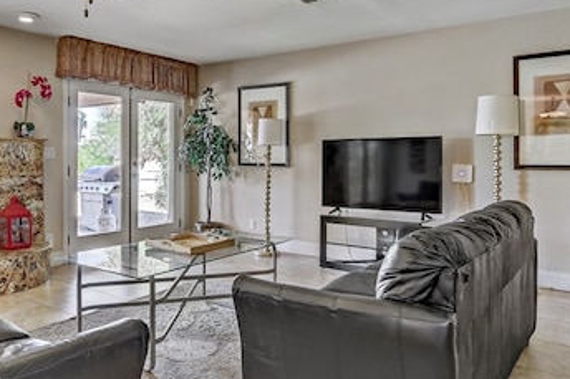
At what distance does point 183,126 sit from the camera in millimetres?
6220

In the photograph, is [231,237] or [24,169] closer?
[231,237]

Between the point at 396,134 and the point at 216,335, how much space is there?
2.83m

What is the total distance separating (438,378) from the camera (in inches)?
65.5

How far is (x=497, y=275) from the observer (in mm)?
2147

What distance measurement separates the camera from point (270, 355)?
200cm

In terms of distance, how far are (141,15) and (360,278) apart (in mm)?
2883

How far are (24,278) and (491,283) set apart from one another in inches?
140

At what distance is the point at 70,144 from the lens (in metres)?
4.88

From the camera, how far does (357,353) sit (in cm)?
180

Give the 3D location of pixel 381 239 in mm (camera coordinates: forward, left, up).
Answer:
(4894, -903, -463)

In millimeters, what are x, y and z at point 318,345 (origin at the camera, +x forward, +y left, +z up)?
(1872, -114, -566)

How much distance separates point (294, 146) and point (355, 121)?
795mm

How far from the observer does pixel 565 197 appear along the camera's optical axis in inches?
170

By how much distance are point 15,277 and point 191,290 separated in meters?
1.51

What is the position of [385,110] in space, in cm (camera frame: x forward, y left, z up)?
(505, -99, 81)

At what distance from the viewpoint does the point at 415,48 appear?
4850 mm

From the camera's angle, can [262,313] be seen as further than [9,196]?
No

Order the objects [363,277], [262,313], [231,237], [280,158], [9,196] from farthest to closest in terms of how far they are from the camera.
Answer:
1. [280,158]
2. [9,196]
3. [231,237]
4. [363,277]
5. [262,313]

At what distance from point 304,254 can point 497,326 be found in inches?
137

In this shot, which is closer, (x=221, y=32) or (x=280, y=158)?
(x=221, y=32)

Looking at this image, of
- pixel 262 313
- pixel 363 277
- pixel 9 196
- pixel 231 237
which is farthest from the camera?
pixel 9 196

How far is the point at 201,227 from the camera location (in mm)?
4796
